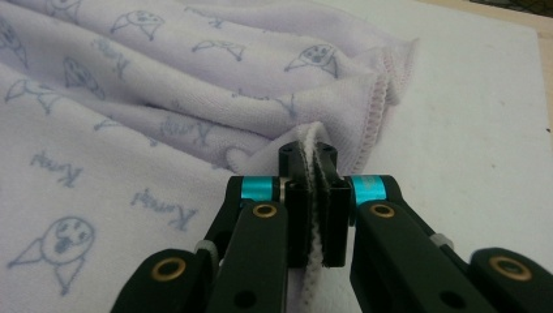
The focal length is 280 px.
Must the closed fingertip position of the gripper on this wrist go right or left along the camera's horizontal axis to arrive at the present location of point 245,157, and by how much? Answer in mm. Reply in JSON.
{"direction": "left", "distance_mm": 21}

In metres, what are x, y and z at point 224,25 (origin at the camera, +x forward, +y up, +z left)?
(0.172, 0.080, 0.031)

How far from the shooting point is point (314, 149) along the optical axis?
99 millimetres

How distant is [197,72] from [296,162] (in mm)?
82

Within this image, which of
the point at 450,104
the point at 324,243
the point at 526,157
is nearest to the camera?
the point at 324,243

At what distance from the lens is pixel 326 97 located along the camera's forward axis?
0.381ft

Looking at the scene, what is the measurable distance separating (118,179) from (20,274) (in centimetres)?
5.0

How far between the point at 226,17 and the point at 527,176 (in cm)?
19.0

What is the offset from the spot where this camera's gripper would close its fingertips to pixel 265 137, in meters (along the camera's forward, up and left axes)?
(0.010, 0.015, 0.013)

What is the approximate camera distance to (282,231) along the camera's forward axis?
0.064 m

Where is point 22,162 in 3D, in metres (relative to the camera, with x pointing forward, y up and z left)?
(0.114, -0.003, 0.102)

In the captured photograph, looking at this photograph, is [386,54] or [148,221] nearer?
[148,221]

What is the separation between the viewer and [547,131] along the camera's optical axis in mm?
158

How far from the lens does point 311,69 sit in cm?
13.8

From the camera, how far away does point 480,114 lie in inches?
6.45

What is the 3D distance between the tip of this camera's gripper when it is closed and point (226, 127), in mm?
39

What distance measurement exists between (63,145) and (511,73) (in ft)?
0.860

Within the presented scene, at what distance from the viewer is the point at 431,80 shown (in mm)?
181

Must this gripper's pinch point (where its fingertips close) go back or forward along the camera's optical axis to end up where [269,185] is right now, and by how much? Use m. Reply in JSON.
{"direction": "back", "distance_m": 0.029}

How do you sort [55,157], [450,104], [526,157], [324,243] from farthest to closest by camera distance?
[450,104] → [526,157] → [55,157] → [324,243]

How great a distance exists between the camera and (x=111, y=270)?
0.106 metres

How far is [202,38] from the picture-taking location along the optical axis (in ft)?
0.519

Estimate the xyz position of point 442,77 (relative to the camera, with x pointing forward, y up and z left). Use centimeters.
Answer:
(18.4, 5.1, -10.9)

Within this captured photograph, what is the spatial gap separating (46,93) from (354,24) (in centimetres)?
17.5

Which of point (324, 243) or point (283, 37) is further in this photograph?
point (283, 37)

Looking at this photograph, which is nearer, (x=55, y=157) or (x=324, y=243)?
(x=324, y=243)
